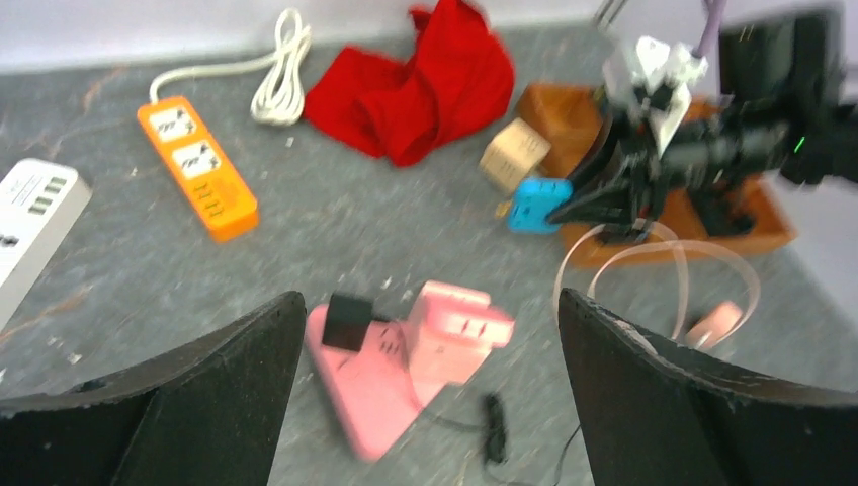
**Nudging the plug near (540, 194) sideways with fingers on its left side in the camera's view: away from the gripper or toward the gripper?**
Away from the gripper.

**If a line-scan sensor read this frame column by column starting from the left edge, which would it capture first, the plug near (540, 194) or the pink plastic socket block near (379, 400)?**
The pink plastic socket block.

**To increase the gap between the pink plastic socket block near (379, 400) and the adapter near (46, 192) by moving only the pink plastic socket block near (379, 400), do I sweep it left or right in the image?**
Right.

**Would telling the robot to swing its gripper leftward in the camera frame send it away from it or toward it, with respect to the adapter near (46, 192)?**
Toward it.

